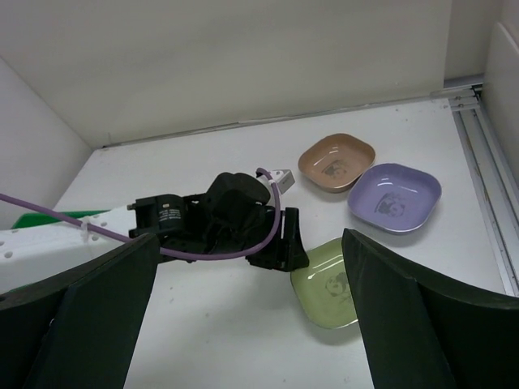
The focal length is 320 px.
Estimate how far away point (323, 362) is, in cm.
47.1
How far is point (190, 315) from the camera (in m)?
0.588
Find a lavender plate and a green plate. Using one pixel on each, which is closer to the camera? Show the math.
Lavender plate: at (396, 195), depth ≈ 60.9 cm
Green plate: at (332, 283), depth ≈ 54.0 cm
Depths: 54.0 < 60.9
Closer: green plate
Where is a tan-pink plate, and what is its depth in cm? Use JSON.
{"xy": [336, 162], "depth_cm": 71.3}
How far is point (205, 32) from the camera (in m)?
0.759
